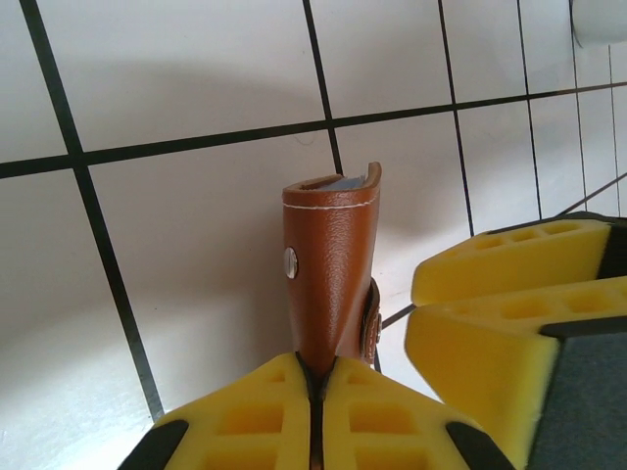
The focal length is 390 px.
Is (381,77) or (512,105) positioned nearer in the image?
(381,77)

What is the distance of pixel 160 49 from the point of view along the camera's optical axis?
126 millimetres

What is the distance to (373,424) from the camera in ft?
0.23

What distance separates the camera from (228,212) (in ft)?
0.47

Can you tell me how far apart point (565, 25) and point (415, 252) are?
0.893ft

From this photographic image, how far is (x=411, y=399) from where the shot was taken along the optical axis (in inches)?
2.78

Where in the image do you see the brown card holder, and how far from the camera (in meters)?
(330, 264), 0.082 meters

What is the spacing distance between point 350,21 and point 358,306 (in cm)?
14.2

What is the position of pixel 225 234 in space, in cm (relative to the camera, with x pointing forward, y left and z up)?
(14.1, 3.1, 0.1)

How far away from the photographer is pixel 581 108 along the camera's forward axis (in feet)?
1.15

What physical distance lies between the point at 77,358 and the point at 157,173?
6.1 cm

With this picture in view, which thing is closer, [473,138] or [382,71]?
[382,71]

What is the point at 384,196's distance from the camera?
0.19 m

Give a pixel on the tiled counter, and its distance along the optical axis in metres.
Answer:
(196,78), 0.133 metres

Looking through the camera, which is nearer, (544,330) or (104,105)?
(544,330)

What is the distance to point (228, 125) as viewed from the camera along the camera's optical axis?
0.462 ft

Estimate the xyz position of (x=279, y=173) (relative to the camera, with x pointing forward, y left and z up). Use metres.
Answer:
(0.155, 0.013, 0.025)

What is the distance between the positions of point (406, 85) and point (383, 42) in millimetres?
25

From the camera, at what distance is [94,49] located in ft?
0.37
